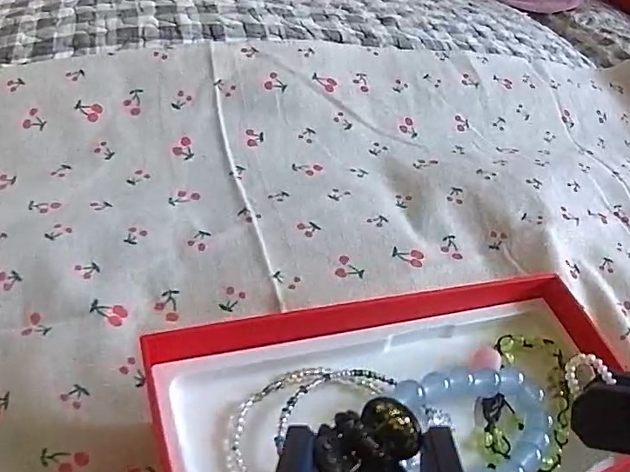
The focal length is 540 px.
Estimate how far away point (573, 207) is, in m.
0.34
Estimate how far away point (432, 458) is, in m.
0.11
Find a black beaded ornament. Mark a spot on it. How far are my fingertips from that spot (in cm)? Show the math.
Where the fingertips would meet: at (364, 449), depth ≈ 13.1 cm
Black beaded ornament: at (361, 455), depth ≈ 11.6 cm
Ahead = object depth − fingertip depth = 11.6 − 13.1 = -1.5 cm
Right of the fingertips ≈ -0.1 cm
Down from the fingertips ≈ -0.3 cm
Straight-line distance = √(ahead² + right² + down²) = √((-1.5)² + (-0.1)² + (-0.3)²) = 1.5 cm
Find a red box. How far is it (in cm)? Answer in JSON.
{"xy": [225, 337], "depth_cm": 17.6}
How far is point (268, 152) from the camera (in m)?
0.31
